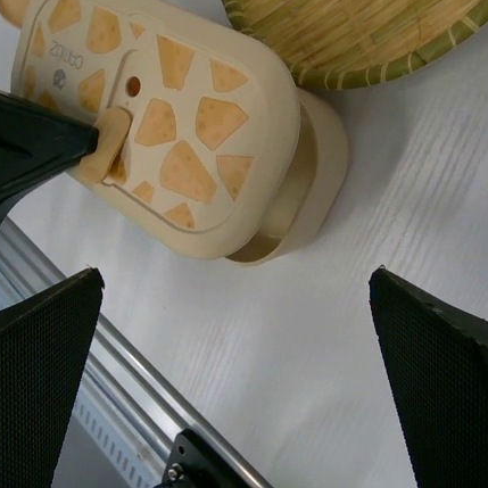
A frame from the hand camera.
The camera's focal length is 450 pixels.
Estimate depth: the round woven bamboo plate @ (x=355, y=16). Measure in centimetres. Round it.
22 centimetres
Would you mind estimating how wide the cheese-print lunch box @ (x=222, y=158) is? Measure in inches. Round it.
4 inches
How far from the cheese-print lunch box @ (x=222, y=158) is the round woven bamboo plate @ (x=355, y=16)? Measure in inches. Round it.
4 inches
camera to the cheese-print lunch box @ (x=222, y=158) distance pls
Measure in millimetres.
190 millimetres
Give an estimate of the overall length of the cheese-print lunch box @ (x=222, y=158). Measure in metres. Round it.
0.20 metres
